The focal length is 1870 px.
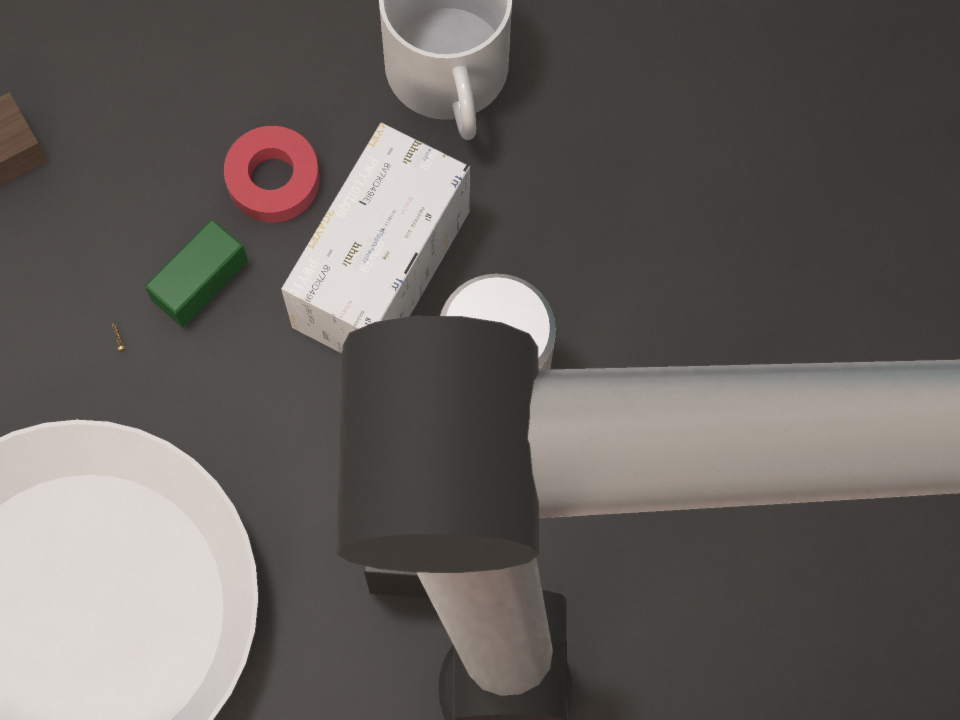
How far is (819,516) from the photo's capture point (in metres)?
1.25

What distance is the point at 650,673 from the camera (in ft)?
4.00

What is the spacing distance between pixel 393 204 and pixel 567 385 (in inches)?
24.81

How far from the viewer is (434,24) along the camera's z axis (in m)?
1.35

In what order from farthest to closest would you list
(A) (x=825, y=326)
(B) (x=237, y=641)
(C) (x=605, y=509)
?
(A) (x=825, y=326)
(B) (x=237, y=641)
(C) (x=605, y=509)

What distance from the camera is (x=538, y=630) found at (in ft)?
2.95

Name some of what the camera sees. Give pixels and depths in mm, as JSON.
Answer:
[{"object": "block", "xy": [196, 273], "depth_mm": 1263}, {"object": "box", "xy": [378, 239], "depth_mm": 1219}]

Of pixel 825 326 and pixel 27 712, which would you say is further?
pixel 825 326

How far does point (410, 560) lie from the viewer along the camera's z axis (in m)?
0.61

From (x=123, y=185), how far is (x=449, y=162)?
0.25m

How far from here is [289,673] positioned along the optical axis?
3.993 ft

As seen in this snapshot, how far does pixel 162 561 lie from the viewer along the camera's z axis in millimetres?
1234

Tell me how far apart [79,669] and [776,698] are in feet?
1.49

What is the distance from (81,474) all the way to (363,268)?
0.24 m

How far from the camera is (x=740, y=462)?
2.058 feet

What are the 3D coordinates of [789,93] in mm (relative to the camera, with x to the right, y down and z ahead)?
(223, -192, 1343)

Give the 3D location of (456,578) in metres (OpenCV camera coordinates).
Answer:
(-0.009, 0.081, 0.696)

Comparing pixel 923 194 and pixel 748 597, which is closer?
pixel 748 597
